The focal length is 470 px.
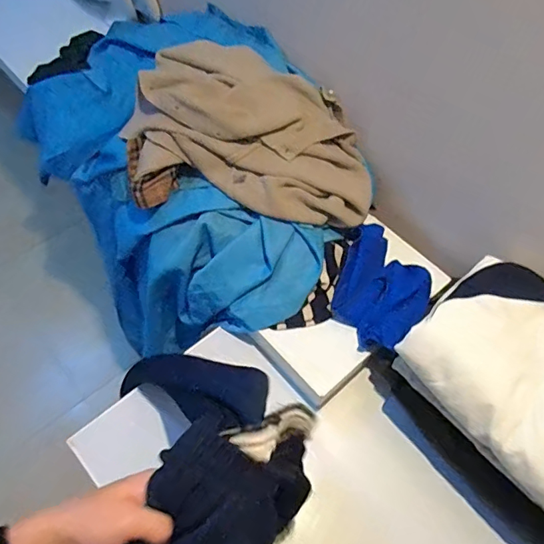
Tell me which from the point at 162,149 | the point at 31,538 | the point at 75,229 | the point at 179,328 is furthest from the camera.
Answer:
the point at 75,229

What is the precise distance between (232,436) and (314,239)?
38.1 cm

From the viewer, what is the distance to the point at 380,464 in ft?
2.432

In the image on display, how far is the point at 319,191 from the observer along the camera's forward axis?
728 millimetres

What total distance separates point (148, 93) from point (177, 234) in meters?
0.219

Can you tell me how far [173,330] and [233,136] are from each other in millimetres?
370

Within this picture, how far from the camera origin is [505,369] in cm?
57.2

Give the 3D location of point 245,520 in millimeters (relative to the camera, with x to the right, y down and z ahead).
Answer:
(-21, 203, 388)

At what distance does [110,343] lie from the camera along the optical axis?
1.481 metres

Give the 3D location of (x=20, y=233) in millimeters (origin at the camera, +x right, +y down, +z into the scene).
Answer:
(-840, -128, 1584)

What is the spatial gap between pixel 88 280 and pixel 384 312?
3.930 ft

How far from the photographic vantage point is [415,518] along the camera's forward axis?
69.3 centimetres

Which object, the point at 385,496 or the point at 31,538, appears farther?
the point at 385,496

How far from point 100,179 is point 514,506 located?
82.2 centimetres

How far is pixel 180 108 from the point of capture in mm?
715

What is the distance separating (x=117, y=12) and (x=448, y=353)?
1018mm

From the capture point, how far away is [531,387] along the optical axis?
56.1cm

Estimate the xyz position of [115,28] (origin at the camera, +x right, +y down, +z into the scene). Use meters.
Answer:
(-0.346, -0.538, 1.049)

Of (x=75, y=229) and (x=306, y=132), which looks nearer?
(x=306, y=132)

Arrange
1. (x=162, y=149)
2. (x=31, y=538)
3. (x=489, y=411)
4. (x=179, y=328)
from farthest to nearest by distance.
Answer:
(x=179, y=328) > (x=162, y=149) > (x=489, y=411) > (x=31, y=538)

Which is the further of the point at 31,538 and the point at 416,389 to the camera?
the point at 416,389

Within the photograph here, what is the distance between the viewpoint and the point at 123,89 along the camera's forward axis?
837mm

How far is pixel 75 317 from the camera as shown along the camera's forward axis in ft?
4.947
